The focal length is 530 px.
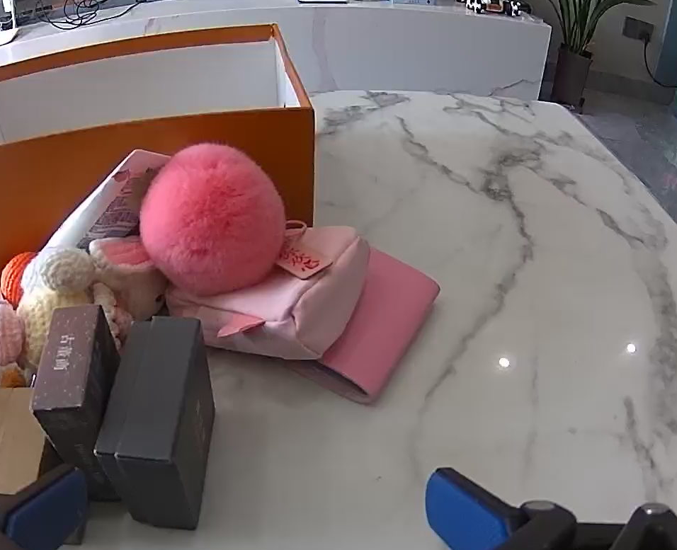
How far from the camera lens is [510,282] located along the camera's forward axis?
42.0 centimetres

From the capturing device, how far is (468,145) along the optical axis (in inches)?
23.11

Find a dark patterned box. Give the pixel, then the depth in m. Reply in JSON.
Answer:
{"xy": [76, 386], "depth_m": 0.194}

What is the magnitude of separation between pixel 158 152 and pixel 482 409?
0.264m

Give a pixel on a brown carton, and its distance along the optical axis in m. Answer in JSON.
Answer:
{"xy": [6, 442], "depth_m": 0.201}

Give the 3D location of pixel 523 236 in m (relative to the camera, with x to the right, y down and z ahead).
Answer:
(0.170, -0.039, 0.468)

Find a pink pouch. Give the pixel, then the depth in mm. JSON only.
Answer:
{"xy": [296, 308], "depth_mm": 277}

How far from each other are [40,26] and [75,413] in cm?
168.3

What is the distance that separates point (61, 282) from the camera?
0.257 metres

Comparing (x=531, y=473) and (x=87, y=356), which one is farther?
(x=531, y=473)

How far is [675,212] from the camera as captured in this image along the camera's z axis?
4.436ft

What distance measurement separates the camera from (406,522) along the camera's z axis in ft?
0.880

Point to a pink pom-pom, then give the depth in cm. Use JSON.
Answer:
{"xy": [214, 216], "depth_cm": 27.0}

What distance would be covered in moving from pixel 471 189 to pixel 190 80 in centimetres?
29.4

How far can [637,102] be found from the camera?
1.972 metres

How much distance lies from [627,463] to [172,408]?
0.954 ft

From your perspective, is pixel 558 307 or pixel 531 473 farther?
pixel 558 307

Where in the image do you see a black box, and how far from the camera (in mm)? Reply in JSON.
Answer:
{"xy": [161, 414], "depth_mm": 209}

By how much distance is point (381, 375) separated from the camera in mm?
322

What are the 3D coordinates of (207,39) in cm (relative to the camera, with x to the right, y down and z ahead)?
(-12.1, -23.6, 47.9)

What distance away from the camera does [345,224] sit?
45.9 centimetres

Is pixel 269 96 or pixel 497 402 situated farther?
pixel 269 96

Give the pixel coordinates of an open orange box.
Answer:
[98, 180]
